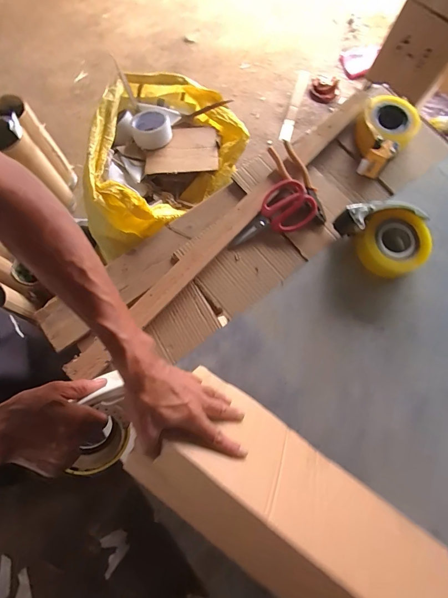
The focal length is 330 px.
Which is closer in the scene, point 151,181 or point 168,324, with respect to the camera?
point 168,324

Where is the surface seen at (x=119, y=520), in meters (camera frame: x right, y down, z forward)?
(-0.355, 0.752, 1.120)

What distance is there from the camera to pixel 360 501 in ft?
1.590

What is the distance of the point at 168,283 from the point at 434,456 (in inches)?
21.68

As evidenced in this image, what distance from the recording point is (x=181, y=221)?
677 mm

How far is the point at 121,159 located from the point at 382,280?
24.19 inches

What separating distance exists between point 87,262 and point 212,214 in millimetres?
370

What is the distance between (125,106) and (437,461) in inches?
38.65

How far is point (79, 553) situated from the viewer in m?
1.085

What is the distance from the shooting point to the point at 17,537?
1.091 meters

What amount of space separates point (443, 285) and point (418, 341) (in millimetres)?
118

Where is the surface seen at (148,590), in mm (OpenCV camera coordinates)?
(-243, 937, 1061)

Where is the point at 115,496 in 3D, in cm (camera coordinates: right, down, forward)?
(-37.4, 68.1, 113.7)

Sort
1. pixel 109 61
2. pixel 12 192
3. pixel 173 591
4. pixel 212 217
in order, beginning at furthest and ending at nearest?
pixel 109 61, pixel 173 591, pixel 212 217, pixel 12 192

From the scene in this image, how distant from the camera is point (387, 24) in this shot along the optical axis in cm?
162.2

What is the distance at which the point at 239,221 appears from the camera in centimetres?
65.3

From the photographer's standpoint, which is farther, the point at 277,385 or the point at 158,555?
the point at 158,555

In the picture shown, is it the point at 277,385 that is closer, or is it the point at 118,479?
the point at 277,385

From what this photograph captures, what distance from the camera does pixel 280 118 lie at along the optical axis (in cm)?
164.1

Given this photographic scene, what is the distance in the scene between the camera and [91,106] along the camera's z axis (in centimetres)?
165.1

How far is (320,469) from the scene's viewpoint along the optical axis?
1.660ft

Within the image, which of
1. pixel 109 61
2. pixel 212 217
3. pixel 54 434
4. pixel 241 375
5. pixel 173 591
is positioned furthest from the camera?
pixel 109 61

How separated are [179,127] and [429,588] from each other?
0.942 metres
